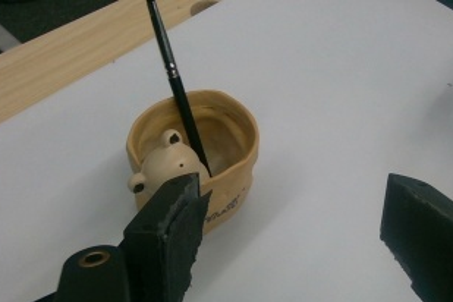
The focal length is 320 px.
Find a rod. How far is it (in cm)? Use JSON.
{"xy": [175, 82], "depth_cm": 18.8}
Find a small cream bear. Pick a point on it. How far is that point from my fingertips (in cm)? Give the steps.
Where the fingertips would meet: at (292, 197), depth: about 11.4 cm
Small cream bear: at (170, 161), depth: about 14.7 cm
Forward = object depth - fingertip depth = 14.7 - 11.4 = 3.3 cm
Right of the fingertips: about -5.3 cm
Down from the fingertips: about -1.4 cm
Distance = sqrt(forward^2 + right^2 + down^2) = sqrt(3.3^2 + (-5.3)^2 + (-1.4)^2) = 6.4 cm
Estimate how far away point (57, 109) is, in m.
0.270
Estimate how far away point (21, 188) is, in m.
0.233
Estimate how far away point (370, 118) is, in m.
0.319
